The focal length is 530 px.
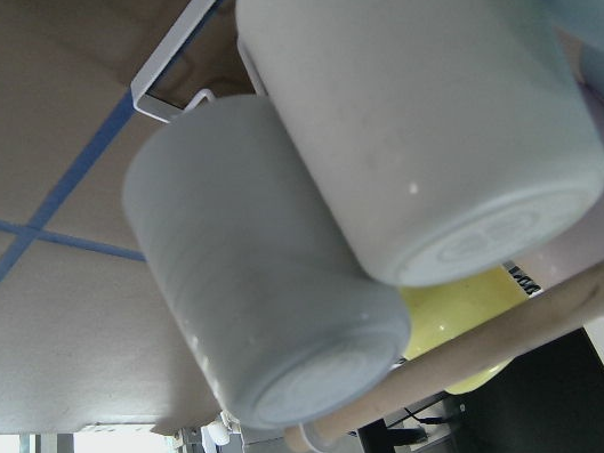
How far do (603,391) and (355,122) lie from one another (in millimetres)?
534

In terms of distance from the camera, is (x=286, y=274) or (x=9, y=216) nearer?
(x=286, y=274)

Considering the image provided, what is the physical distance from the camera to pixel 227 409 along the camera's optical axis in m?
0.13

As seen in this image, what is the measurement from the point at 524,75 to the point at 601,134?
11.5 cm

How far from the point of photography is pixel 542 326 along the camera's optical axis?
0.16 m

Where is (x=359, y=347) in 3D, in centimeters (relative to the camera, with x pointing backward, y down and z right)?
(-13.1, 3.0, 1.4)

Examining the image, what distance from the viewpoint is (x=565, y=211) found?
4.76 inches

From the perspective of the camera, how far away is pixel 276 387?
12.9 cm

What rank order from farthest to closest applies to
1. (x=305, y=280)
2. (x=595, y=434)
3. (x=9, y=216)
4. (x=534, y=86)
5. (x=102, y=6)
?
(x=595, y=434) > (x=9, y=216) > (x=102, y=6) > (x=305, y=280) > (x=534, y=86)

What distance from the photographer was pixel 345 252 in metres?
0.13

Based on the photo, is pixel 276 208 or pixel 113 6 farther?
pixel 113 6

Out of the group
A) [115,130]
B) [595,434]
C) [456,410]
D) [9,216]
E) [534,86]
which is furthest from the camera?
[456,410]

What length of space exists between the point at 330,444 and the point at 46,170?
0.21 meters

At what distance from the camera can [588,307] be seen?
15.2cm

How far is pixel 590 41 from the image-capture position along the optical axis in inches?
4.59

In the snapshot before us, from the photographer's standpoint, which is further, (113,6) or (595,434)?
(595,434)

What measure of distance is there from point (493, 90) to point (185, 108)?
19.3 cm

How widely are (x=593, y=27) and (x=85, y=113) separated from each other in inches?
8.99

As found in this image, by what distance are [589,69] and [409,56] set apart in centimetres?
13.6

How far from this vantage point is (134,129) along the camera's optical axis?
278 mm

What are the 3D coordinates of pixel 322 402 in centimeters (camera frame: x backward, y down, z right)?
(-14.9, 4.9, 0.6)

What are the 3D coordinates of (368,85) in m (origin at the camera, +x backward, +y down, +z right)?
(-0.112, -0.030, 0.014)

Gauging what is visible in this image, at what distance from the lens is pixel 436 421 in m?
0.69
